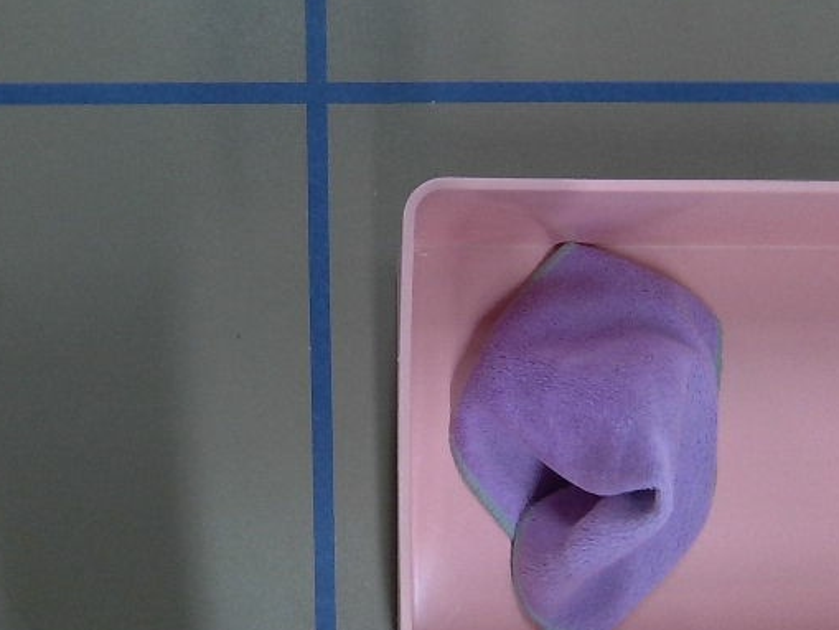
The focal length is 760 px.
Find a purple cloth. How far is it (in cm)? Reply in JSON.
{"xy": [584, 423], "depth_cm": 30.9}
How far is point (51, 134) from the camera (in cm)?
36.7
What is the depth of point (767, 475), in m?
0.39
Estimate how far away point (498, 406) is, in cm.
33.9
